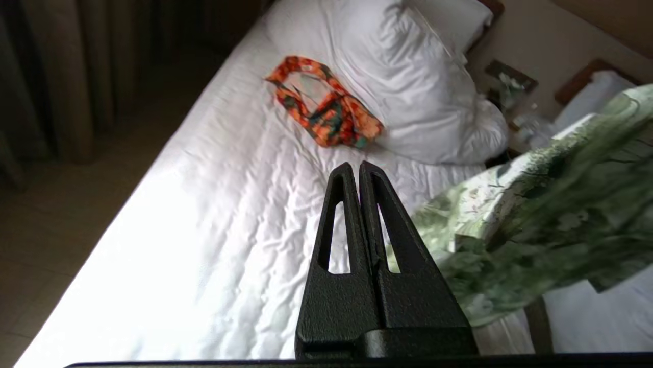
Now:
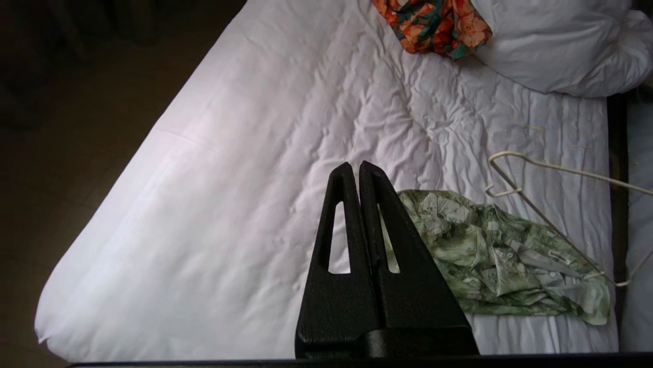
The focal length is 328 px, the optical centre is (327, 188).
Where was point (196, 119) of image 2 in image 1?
[144, 224]
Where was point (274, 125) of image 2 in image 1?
[215, 220]
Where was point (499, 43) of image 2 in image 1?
[391, 132]
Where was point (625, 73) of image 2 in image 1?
[488, 144]
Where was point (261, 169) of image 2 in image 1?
[207, 259]
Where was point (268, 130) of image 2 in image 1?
[210, 224]
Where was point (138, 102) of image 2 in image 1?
[77, 217]
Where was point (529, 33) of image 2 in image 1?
[411, 124]
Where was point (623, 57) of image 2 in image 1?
[483, 133]
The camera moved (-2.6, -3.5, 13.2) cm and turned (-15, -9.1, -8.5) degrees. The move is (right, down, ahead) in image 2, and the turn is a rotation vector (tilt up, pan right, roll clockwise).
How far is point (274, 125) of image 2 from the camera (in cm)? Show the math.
Match in image 1: (215, 220)
Lens distortion: small
With the camera's turn undone = (215, 220) rotated by (15, 9.1, 8.5) degrees = (272, 121)
Disparity in y = 121 - 125 = -4 px, too small to triangulate
Depth by eye: about 68.6 cm
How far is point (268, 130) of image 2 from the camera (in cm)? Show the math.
Match in image 1: (210, 224)
Lens distortion: small
With the camera's turn undone = (210, 224) rotated by (15, 9.1, 8.5) degrees = (268, 125)
Disparity in y = 125 - 130 = -5 px, too small to triangulate
Depth by eye: about 67.7 cm
